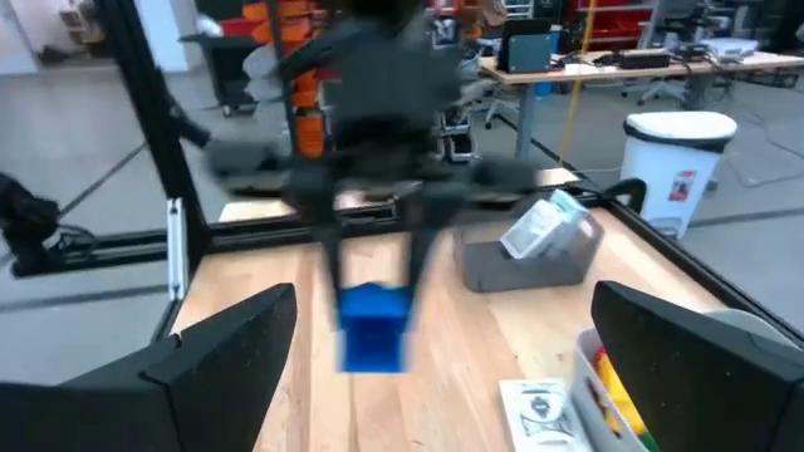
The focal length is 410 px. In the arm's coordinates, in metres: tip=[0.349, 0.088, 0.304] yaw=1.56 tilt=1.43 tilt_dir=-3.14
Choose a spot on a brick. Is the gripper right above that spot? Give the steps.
Brick: at (373, 327)
Where the gripper would land: below the image
Offset right in the image ≈ -0.033 m
Offset up in the image ≈ 0.065 m
Image right, in the arm's axes = (cos(yaw), sin(yaw)) = (cos(1.56), sin(1.56)) = (0.011, 1.000)
Image up, in the arm's axes = (-sin(yaw), cos(yaw)) = (-1.000, 0.011)
Move = offset right × image right + offset up × image up = -0.033 × (0.011, 1.000) + 0.065 × (-1.000, 0.011) = (-0.065, -0.032) m
Goal = tip + move = (0.349, 0.088) + (-0.065, -0.032) = (0.284, 0.056) m
Distance to move = √((-0.065)² + (-0.032)²) = 0.072 m
Lined up (within 0.02 m)? 0.072 ≥ 0.02, so no
